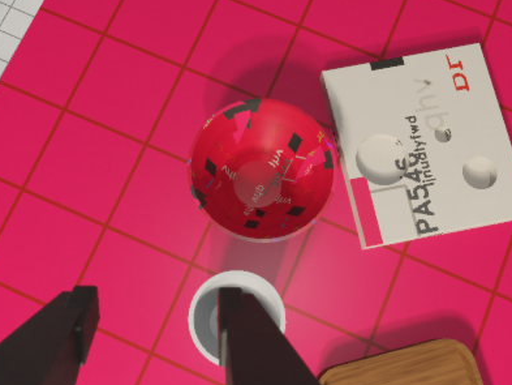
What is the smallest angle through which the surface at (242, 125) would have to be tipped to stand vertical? around 40°
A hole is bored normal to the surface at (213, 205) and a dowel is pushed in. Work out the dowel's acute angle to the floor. around 38°
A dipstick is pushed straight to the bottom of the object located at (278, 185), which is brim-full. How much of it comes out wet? around 31 mm
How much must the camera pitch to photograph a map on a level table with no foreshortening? around 16°
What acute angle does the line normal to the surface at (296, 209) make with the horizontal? around 41°
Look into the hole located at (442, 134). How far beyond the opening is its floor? around 7 mm
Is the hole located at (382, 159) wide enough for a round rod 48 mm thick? no
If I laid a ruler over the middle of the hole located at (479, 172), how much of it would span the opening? around 21 mm
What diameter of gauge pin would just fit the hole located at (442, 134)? around 11 mm
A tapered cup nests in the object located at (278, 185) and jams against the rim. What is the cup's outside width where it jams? around 81 mm
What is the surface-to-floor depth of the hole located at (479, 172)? around 9 mm
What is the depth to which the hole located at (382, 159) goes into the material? around 6 mm
